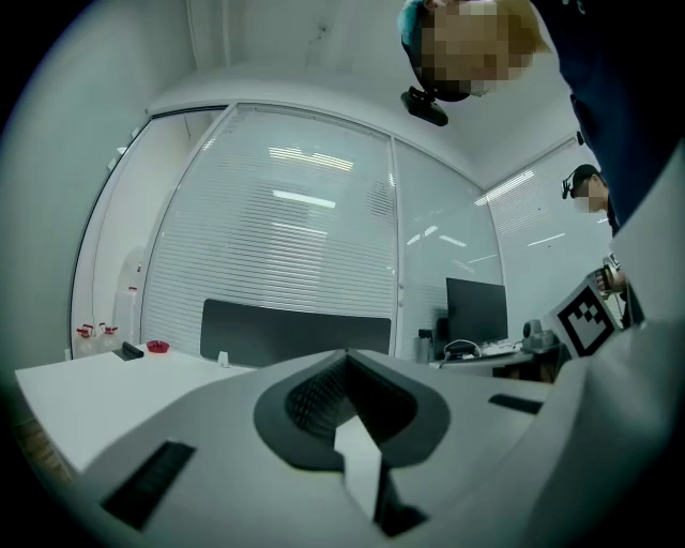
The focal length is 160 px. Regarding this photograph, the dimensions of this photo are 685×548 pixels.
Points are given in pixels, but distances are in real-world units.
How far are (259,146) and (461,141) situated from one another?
8.551 ft

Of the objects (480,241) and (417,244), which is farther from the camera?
(480,241)

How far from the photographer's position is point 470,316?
742 mm

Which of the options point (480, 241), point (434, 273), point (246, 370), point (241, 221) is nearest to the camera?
point (246, 370)

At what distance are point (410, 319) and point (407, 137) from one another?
159.1 cm

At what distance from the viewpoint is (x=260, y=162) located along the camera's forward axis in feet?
2.41

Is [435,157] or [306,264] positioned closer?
[306,264]

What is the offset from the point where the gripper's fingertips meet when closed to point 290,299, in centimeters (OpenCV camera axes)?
(-23.8, 5.5, 54.8)

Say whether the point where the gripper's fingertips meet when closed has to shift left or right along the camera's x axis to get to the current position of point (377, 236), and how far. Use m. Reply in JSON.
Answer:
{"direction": "right", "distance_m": 0.166}

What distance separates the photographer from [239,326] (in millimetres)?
544

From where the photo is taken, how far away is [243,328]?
1.800ft

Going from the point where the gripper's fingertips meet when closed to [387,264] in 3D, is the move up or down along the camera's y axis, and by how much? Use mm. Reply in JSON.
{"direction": "up", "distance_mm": 99}

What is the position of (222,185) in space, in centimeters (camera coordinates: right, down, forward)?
(-63.1, -45.3, 65.0)

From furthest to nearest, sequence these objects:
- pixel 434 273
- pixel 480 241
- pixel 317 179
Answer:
pixel 480 241
pixel 434 273
pixel 317 179

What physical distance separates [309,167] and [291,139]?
0.918ft

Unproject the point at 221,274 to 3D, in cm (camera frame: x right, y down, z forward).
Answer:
(-52.6, 0.4, 58.8)

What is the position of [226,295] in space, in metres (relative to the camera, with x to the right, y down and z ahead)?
(-0.492, 0.093, 0.579)

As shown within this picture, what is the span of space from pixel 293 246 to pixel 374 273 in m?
0.41

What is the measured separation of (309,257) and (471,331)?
938mm

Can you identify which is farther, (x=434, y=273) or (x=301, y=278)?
(x=434, y=273)

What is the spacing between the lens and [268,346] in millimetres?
564

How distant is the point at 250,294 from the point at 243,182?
582mm

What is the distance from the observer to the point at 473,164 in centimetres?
155.1

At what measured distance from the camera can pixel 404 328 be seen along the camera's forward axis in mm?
782

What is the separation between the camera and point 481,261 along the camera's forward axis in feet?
3.69

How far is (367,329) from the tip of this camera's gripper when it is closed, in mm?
617

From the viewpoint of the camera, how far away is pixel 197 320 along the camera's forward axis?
51.3 centimetres
